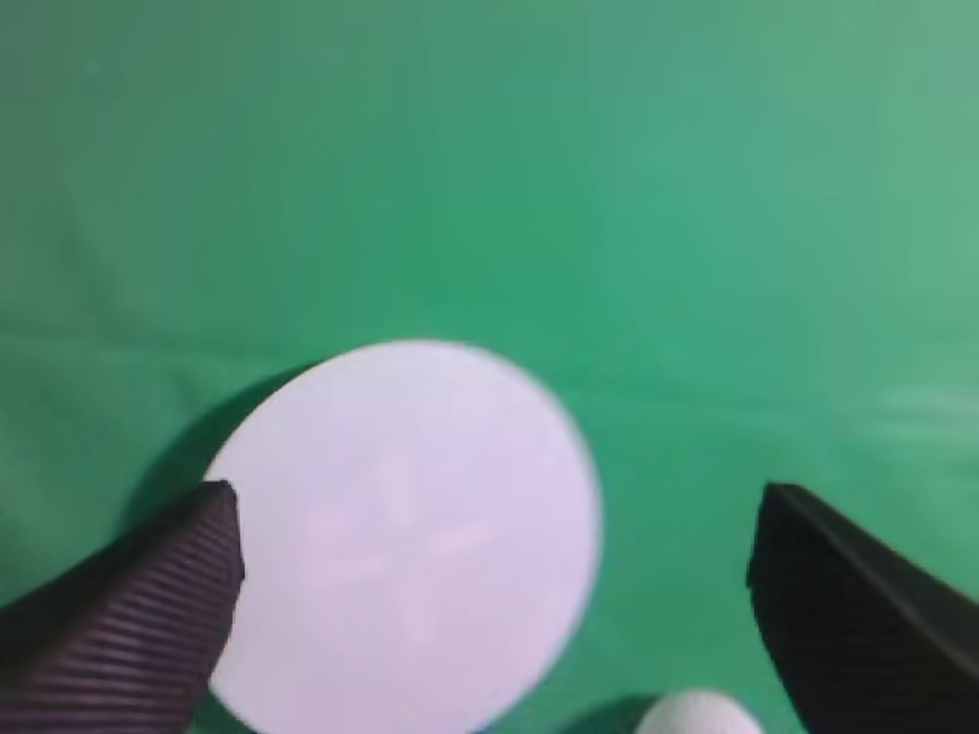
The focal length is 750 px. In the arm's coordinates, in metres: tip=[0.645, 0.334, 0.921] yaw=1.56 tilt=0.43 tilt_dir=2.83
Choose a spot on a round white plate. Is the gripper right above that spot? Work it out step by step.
Round white plate: pixel (407, 535)
Where the gripper would land: (451, 461)
Offset right in the picture ≈ -0.013 m
Offset up in the picture ≈ -0.022 m
Picture right, in the arm's axes = (cos(yaw), sin(yaw)) = (cos(1.56), sin(1.56)) = (0.011, 1.000)
Picture up, in the arm's axes = (-sin(yaw), cos(yaw)) = (-1.000, 0.011)
Move = offset right × picture right + offset up × picture up = -0.013 × (0.011, 1.000) + (-0.022) × (-1.000, 0.011) = (0.022, -0.013) m
Target = tip + move = (0.645, 0.334) + (0.022, -0.013) = (0.667, 0.321) m
Distance to move = √(0.022² + (-0.013)²) = 0.026 m
Lined up (within 0.02 m)? 0.026 ≥ 0.02, so no
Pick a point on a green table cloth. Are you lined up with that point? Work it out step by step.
Green table cloth: pixel (612, 230)
Where the gripper would land: (451, 461)
Offset right in the picture ≈ 0.049 m
Offset up in the picture ≈ 0.072 m
Picture right, in the arm's axes = (cos(yaw), sin(yaw)) = (cos(1.56), sin(1.56)) = (0.011, 1.000)
Picture up, in the arm's axes = (-sin(yaw), cos(yaw)) = (-1.000, 0.011)
Move = offset right × picture right + offset up × picture up = 0.049 × (0.011, 1.000) + 0.072 × (-1.000, 0.011) = (-0.071, 0.050) m
Target = tip + move = (0.645, 0.334) + (-0.071, 0.050) = (0.574, 0.384) m
Distance to move = √((-0.071)² + 0.050²) = 0.087 m
Lined up (within 0.02 m)? 0.087 ≥ 0.02, so no
